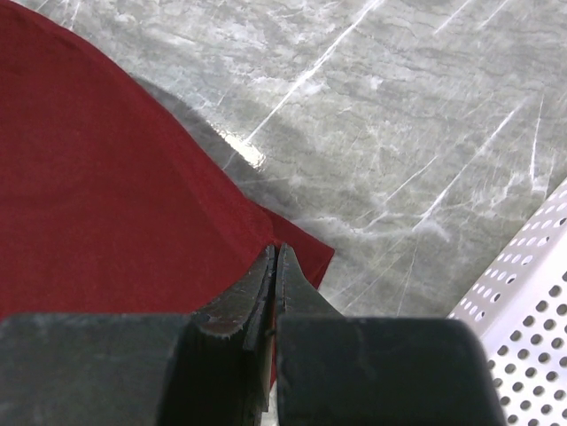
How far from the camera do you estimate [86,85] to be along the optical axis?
23.9cm

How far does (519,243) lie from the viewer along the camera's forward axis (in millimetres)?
189

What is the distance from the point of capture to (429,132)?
8.61 inches

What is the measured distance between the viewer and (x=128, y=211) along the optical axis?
240 mm

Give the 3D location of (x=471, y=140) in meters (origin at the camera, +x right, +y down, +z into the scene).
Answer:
(0.113, -0.044, 0.216)

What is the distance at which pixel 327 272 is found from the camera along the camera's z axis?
227mm

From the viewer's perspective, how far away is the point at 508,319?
13.3 cm

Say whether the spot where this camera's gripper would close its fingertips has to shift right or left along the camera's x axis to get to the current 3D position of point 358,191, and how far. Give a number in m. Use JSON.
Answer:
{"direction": "right", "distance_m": 0.049}

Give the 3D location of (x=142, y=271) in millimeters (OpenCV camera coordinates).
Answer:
(-103, 41, 240)

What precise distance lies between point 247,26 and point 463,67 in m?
0.141

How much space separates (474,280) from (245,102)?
186mm

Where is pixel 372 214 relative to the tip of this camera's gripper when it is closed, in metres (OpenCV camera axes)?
(0.058, -0.016, 0.074)

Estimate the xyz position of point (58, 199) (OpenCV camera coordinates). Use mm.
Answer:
(-164, -8, 244)

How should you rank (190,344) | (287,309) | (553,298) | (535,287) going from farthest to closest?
(553,298) → (535,287) → (287,309) → (190,344)

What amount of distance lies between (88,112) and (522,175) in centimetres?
28.9

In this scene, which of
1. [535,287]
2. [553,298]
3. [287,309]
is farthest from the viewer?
[553,298]

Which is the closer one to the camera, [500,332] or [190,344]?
[190,344]

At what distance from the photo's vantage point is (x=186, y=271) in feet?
0.782

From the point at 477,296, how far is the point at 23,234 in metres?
0.300

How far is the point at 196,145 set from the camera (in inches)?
9.14

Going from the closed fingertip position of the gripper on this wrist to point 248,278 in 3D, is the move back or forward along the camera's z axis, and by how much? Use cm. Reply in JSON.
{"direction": "back", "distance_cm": 4.3}

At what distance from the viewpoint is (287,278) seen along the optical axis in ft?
0.347

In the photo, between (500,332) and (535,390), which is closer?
(500,332)

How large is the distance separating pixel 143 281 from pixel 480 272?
0.224 meters

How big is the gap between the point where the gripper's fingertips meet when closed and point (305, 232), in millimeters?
80

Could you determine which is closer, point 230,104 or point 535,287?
point 535,287

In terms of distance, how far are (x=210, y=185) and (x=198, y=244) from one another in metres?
0.041
